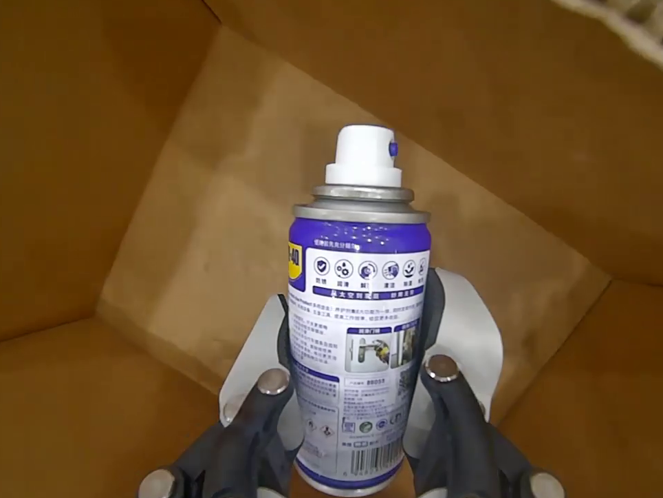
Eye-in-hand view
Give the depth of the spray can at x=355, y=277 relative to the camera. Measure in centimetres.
9.2 cm
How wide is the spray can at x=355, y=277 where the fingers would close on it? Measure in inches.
1.7 in
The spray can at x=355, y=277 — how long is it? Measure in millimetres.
120 mm
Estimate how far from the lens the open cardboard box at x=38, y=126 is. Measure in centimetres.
14.1 cm
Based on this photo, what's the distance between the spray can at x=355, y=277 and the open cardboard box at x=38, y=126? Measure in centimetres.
16.8 cm
